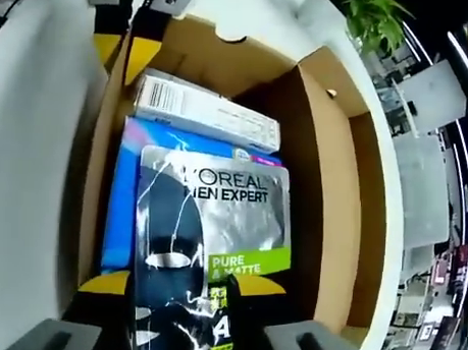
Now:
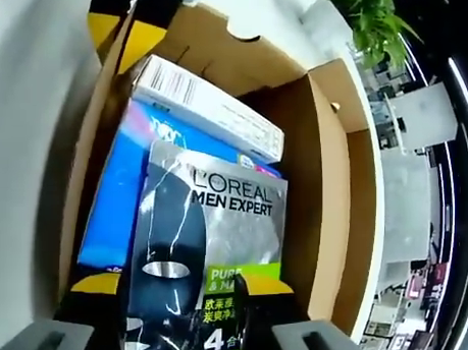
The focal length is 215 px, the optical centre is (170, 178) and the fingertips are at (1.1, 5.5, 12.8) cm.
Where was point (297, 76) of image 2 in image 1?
[288, 69]
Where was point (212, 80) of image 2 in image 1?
[209, 84]
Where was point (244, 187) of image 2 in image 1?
[235, 178]
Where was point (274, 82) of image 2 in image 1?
[268, 77]
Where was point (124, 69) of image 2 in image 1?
[130, 80]
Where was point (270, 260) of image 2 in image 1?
[273, 246]
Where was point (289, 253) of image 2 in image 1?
[296, 236]
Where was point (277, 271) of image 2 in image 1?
[286, 255]
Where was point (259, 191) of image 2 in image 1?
[252, 180]
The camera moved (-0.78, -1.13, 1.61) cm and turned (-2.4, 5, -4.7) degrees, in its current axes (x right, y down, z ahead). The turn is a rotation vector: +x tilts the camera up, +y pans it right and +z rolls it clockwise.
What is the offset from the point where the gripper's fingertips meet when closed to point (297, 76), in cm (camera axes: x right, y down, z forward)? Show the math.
In image 1: (288, 69)
Lens distortion: significant, but it mostly cancels in the depth
With the camera's turn undone = (288, 69) rotated by (2.4, -5, 4.7) degrees = (275, 72)
Disparity in x = 275 - 297 = -22 px
Pixels from centre = 275 - 170 = 105 px
Depth = (focal length * move right - pixels from centre * move ahead) / disparity = (215 * (-0.78) - 105 * 1.61) / (-22) = (-167.7 - 169.05) / (-22) = -336.75 / (-22) = 15.3 cm
Right of the camera ≈ 11.3 cm
Down from the camera ≈ -9.2 cm
Offset = (right, down, depth) - fingertips = (11.3, -9.2, 15.3) - (1.1, 5.5, 12.8) = (10.2, -14.7, 2.5) cm
Between the fingers? no
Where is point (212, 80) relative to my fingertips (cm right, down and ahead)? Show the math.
In image 1: (209, 84)
Lens distortion: too large to triangulate
Depth by eye ≈ 19.6 cm
Right of the camera ≈ 4.1 cm
Down from the camera ≈ -9.8 cm
Offset = (right, down, depth) - fingertips = (4.1, -9.8, 19.6) - (1.1, 5.5, 12.8) = (3.0, -15.3, 6.8) cm
Between the fingers? no
